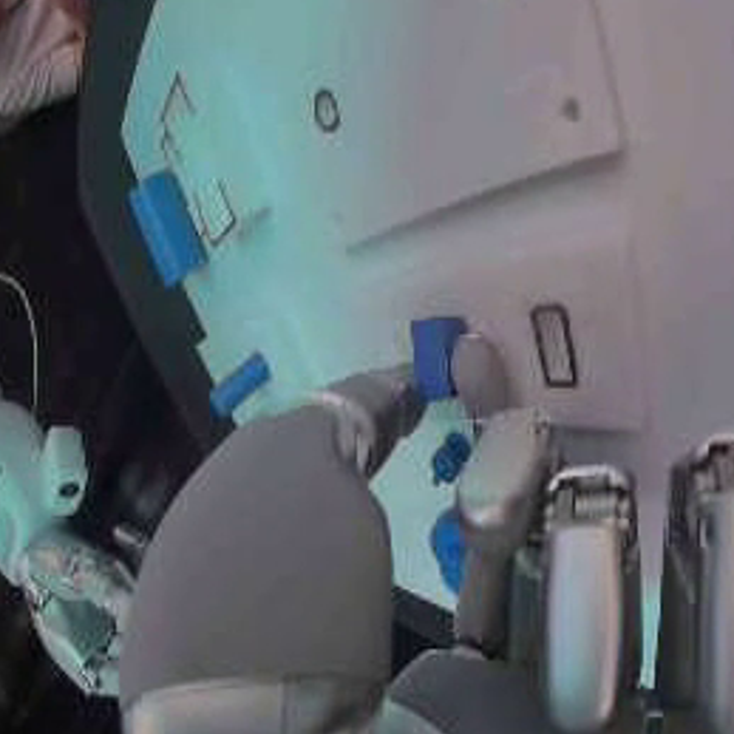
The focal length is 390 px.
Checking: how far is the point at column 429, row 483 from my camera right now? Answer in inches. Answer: 8.1 in
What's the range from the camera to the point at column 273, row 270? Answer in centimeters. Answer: 21.2 cm
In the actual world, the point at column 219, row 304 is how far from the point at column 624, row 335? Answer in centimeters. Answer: 27.2 cm
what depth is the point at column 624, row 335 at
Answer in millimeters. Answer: 91 mm
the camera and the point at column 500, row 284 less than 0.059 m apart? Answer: No
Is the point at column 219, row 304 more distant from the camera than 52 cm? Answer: No
